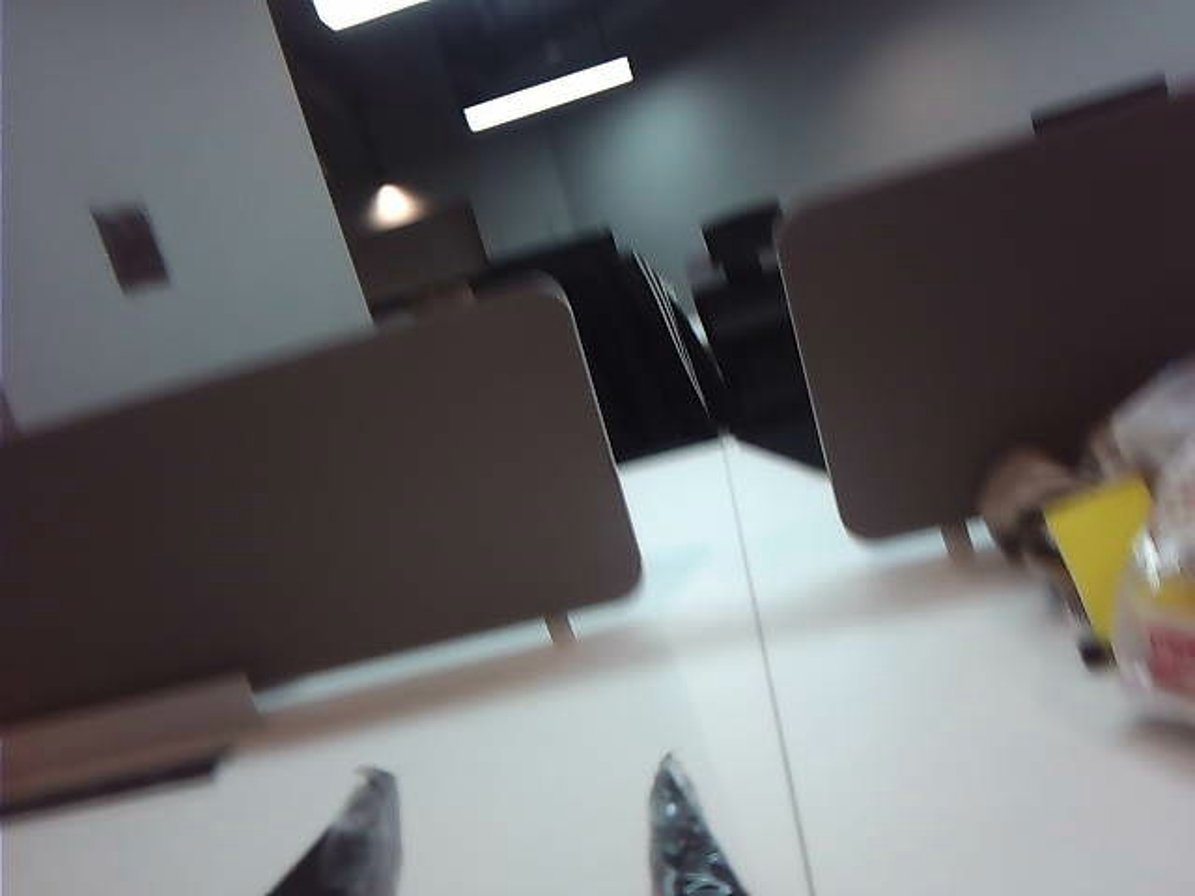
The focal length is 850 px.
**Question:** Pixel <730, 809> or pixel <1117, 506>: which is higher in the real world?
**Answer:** pixel <1117, 506>

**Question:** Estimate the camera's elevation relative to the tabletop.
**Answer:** approx. 32.9 centimetres

